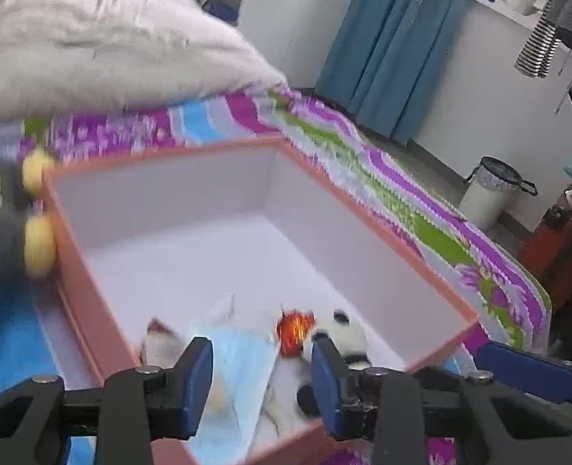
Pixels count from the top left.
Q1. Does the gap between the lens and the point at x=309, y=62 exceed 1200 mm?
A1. Yes

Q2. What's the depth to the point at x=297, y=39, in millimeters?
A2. 2218

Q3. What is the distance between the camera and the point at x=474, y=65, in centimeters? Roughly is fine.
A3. 209

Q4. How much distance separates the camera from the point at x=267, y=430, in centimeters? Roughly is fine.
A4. 38

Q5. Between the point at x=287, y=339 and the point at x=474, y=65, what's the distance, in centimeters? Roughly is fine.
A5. 211

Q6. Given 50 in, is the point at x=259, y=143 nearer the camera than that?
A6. Yes

